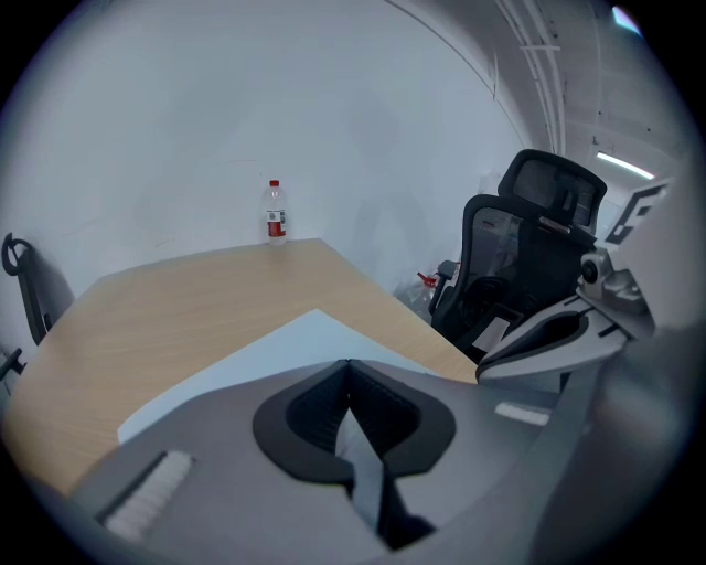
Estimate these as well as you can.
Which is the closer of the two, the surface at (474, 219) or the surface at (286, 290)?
The surface at (286, 290) is closer.
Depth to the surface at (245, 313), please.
0.268 metres.
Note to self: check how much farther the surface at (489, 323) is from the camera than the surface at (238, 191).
Roughly 0.100 metres.
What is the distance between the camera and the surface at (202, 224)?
It's about 0.450 metres away.
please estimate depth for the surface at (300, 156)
About 0.510 metres from the camera.
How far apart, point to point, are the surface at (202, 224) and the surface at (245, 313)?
My estimate is 0.454 metres.
